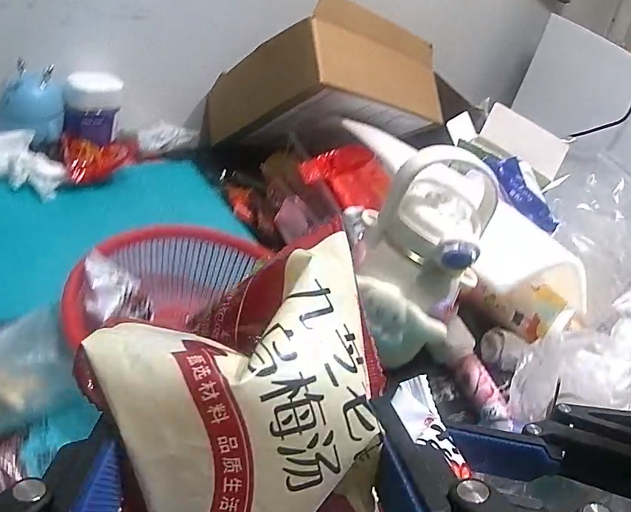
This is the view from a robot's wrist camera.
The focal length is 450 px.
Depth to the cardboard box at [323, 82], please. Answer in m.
0.449 metres from the camera.

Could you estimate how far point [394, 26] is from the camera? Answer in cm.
Roughly 53.3 centimetres.

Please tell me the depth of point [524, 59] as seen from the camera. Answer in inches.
The depth is 38.8 inches.

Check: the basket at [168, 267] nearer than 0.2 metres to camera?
No.

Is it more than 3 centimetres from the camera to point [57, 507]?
Yes.

